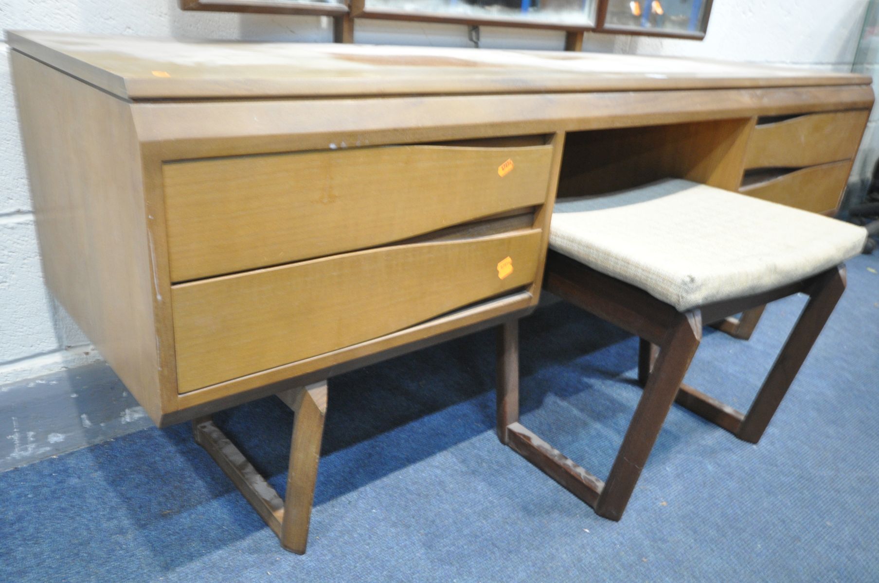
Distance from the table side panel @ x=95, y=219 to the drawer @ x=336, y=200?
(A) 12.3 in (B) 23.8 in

(A)

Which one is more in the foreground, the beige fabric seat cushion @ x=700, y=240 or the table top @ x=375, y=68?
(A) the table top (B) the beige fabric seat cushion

(A)

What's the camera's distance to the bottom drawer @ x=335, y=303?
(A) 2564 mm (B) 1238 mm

(B)

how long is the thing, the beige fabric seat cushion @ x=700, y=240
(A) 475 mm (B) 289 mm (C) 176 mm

(A)

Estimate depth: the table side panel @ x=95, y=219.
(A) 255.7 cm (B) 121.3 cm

(B)

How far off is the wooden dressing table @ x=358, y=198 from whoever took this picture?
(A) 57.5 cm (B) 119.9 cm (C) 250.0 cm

(B)

